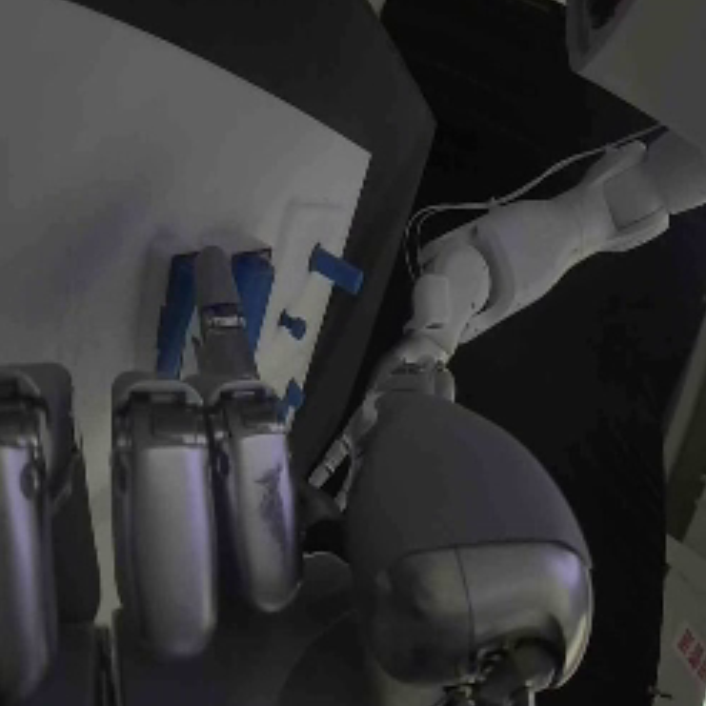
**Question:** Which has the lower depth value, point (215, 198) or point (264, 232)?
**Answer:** point (215, 198)

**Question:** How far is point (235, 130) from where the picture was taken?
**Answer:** approx. 16.2 centimetres

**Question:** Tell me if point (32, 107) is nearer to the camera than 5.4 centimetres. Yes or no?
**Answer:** no

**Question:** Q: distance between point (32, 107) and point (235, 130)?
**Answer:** approx. 10.0 centimetres

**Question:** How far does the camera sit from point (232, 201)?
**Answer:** approx. 18.2 centimetres

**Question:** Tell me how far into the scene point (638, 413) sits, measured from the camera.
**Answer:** approx. 107.1 centimetres

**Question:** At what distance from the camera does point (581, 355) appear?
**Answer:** approx. 110.7 centimetres

